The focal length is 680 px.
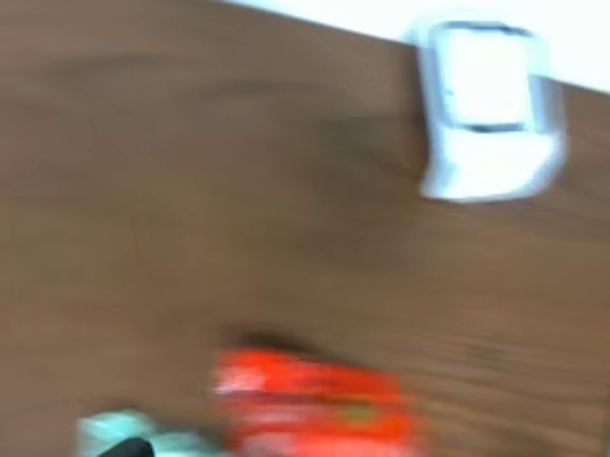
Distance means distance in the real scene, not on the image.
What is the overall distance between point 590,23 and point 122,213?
0.40 m

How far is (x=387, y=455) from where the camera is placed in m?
0.41

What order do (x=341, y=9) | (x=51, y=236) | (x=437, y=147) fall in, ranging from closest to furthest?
(x=51, y=236), (x=437, y=147), (x=341, y=9)

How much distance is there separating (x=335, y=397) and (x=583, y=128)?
347 mm

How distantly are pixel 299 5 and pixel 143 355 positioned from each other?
315mm

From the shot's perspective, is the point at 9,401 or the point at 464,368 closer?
the point at 9,401

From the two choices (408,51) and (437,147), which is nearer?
(437,147)

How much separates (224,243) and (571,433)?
284 mm

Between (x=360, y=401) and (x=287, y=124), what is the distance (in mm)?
224

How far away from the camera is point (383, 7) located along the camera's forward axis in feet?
1.85

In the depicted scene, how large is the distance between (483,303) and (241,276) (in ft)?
0.59

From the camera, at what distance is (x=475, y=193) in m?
0.52

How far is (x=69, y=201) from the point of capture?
0.48 meters

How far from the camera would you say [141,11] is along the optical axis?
0.56 metres

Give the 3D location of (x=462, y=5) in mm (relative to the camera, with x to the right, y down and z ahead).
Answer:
(131, -184, 549)

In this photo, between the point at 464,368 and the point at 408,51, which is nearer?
the point at 464,368

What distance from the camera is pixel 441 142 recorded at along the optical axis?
50.2 centimetres

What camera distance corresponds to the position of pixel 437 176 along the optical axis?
1.750 feet

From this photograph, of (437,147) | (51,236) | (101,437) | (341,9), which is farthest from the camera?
(341,9)

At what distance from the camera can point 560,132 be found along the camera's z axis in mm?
584

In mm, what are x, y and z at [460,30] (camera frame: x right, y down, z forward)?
(118, -150, 503)

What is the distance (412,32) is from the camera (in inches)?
23.01

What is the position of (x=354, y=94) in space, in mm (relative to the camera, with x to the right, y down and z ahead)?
(42, -110, 561)
